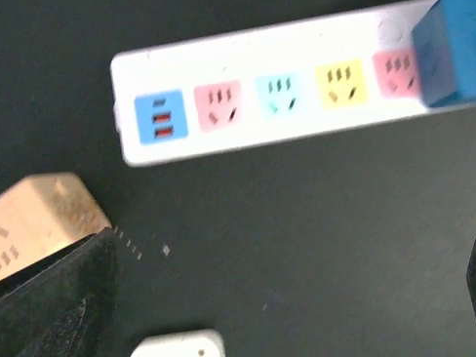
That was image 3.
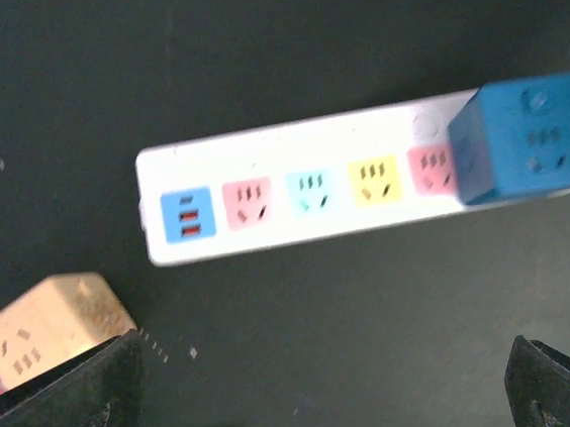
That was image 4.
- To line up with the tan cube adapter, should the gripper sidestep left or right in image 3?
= left
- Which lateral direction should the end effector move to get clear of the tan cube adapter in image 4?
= right
